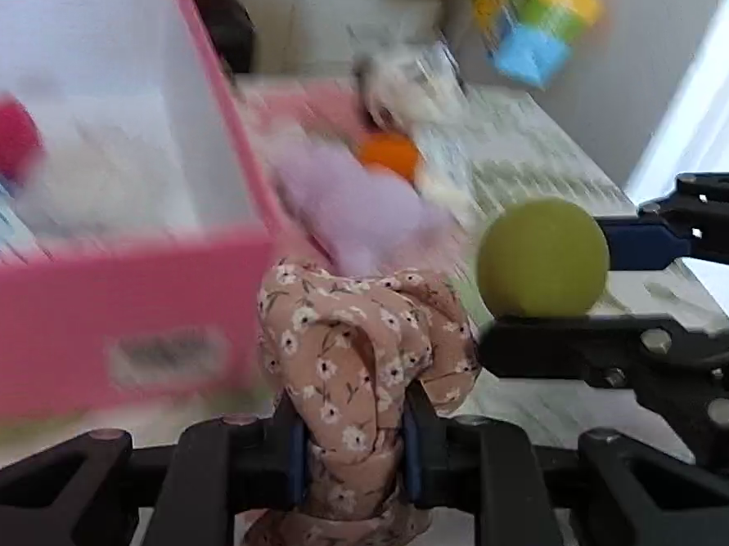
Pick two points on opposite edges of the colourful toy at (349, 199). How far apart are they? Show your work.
True size ≈ 6.4 cm
Opposite edges: (308, 232), (387, 171)
Size in the image = sqrt((387 - 308)^2 + (232 - 171)^2) = 100 px
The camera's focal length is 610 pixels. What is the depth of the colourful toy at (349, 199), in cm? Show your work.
Depth = focal length * true size / size in the image = 610 * 6.4 / 100 = 39.0 cm
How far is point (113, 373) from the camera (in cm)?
24.2
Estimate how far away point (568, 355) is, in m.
0.147
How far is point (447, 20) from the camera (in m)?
1.282
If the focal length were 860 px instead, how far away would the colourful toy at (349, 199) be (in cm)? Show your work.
Depth = focal length * true size / size in the image = 860 * 6.4 / 100 = 55.0 cm
